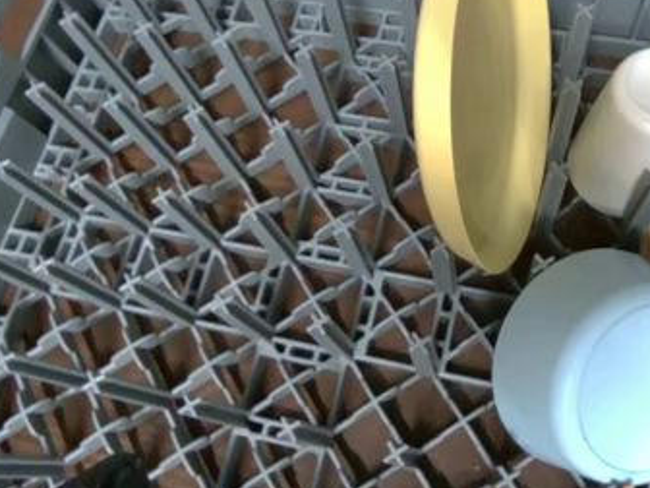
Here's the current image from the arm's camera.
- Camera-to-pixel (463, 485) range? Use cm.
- 35.5 centimetres.
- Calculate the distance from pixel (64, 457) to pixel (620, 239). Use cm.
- 36.6 centimetres.
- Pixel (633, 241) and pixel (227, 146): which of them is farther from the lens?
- Pixel (227, 146).
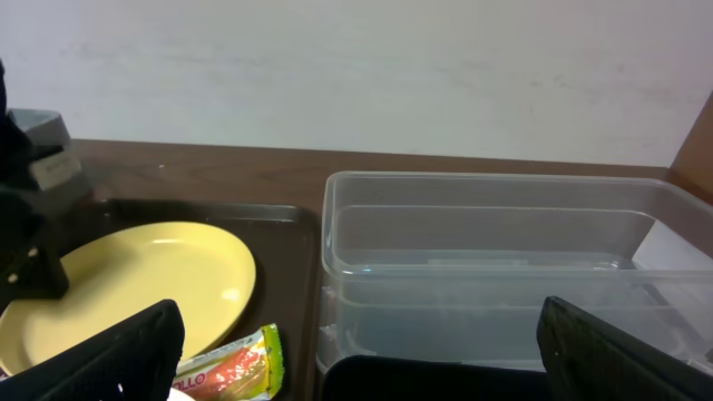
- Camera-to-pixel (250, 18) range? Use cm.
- 52.4 centimetres.
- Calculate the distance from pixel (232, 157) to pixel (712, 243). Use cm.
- 58.1 centimetres.
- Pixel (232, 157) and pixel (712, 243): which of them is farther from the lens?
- Pixel (232, 157).
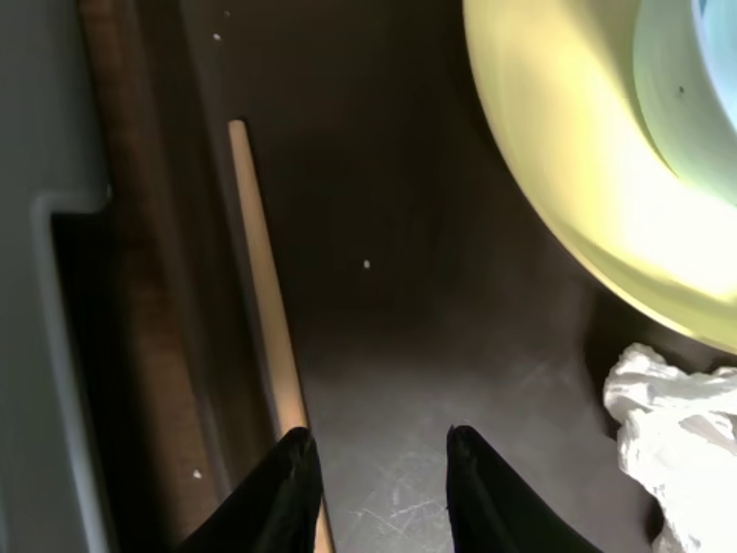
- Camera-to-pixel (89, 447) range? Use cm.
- 11.6 centimetres.
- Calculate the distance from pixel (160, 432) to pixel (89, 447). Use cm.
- 3.0 centimetres.
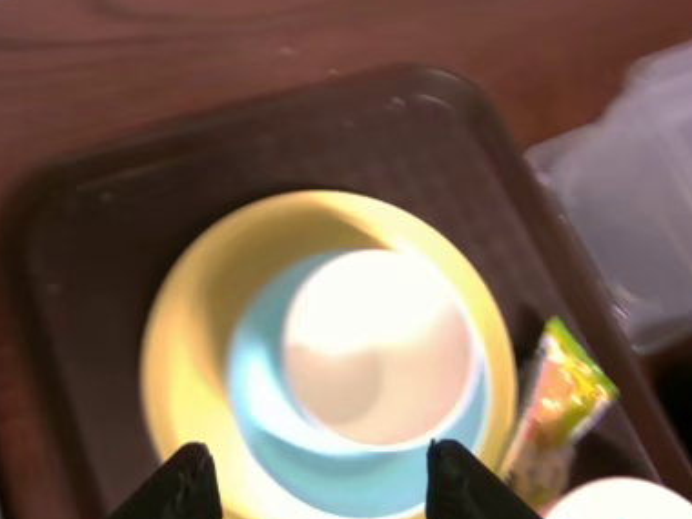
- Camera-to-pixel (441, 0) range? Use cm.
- 41.6 centimetres.
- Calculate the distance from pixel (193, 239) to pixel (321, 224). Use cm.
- 6.9 centimetres.
